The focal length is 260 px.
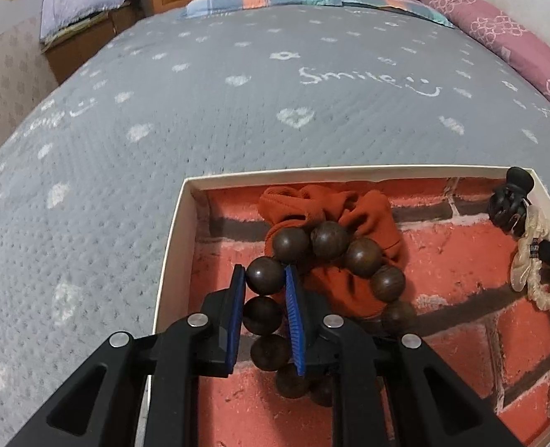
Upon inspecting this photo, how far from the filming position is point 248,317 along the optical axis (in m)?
0.111

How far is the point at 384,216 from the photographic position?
13.7cm

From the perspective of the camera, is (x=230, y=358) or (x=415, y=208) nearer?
(x=230, y=358)

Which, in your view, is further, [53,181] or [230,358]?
[53,181]

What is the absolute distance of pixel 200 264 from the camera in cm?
16.3

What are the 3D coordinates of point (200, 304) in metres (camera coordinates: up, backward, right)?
(-0.050, -0.147, -0.045)

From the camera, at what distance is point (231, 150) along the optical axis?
0.233 metres

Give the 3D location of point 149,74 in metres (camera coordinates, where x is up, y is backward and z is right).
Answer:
(0.281, -0.386, -0.236)

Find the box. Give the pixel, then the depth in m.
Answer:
[175,243], 0.140 m

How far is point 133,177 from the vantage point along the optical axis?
22.0 cm

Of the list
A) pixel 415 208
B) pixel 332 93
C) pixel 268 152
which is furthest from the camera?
pixel 332 93

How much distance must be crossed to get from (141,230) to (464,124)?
0.391 metres

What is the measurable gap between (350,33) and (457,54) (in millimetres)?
334

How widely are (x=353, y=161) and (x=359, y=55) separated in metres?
0.319

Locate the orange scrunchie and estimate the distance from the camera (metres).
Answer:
[331,210], 0.148 metres

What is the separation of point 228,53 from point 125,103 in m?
0.222

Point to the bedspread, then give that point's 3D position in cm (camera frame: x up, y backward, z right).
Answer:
[223,110], at (13.1, -27.6, -6.0)

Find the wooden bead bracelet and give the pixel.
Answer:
(331, 289)

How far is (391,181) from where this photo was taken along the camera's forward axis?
170mm

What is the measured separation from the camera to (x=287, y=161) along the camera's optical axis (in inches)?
8.58

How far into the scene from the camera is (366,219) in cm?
13.9
